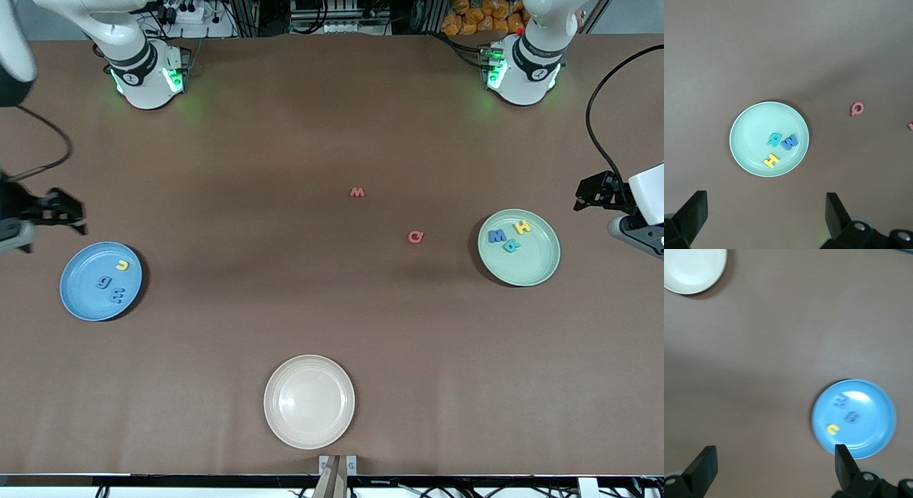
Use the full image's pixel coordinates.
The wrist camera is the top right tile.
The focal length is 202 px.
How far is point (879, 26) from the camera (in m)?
0.492
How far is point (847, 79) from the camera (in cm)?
51.6
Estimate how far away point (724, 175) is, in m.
0.540
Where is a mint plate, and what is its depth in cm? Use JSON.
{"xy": [750, 135], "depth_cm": 51.7}
